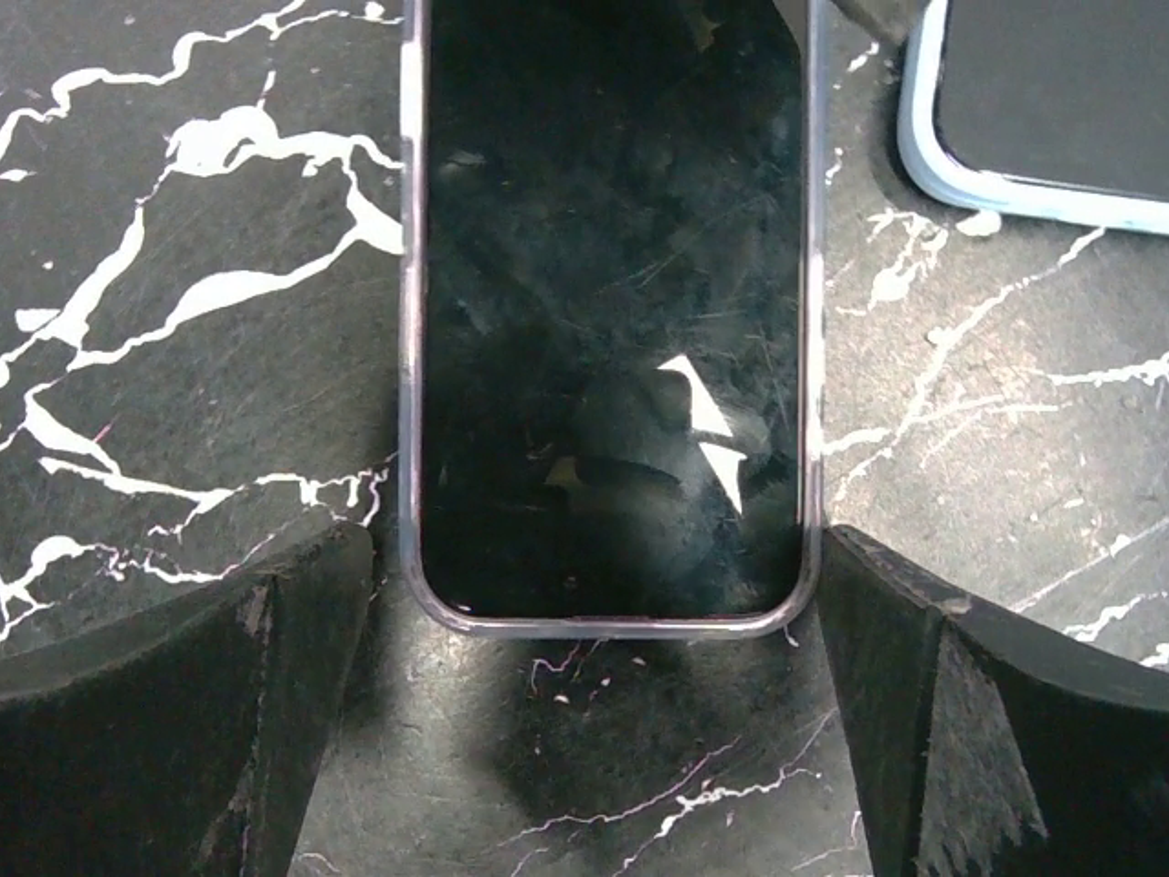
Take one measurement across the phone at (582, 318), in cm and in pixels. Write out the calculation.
Physical size ≈ 7.7 cm
Edge pixels: (402, 318), (819, 318)
Size in pixels = 819 − 402 = 417 px
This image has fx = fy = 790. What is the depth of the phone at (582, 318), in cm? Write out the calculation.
Distance from the camera = focal length × physical size / size in pixels = 790 × 7.7 / 417 = 14.6 cm
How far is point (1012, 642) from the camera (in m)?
0.088
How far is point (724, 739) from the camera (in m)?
0.157
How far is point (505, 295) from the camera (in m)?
0.149
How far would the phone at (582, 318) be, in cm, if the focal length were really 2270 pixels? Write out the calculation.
Distance from the camera = focal length × physical size / size in pixels = 2270 × 7.7 / 417 = 41.9 cm
